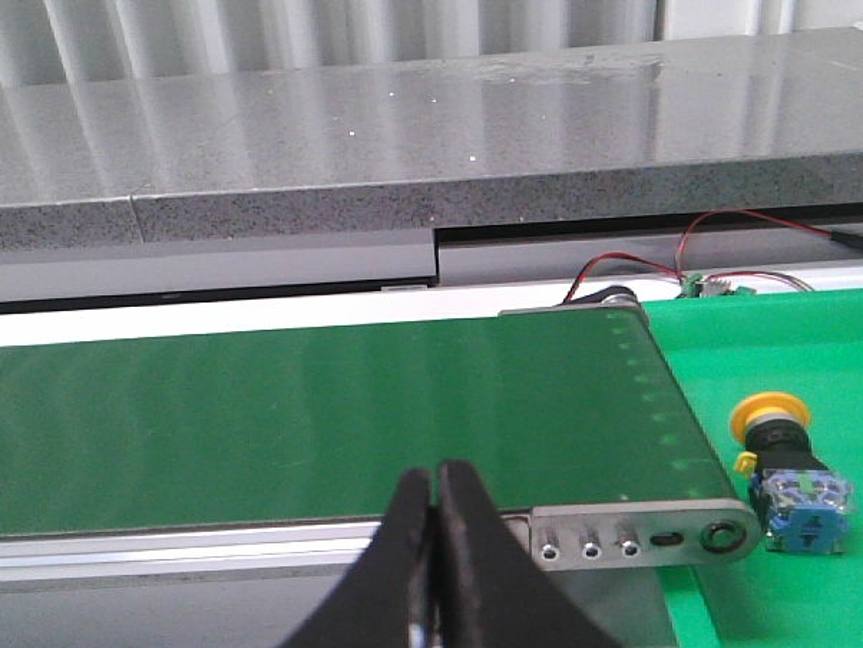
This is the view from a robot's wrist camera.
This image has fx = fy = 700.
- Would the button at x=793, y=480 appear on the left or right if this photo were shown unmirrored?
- right
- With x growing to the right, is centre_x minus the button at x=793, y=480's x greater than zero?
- no
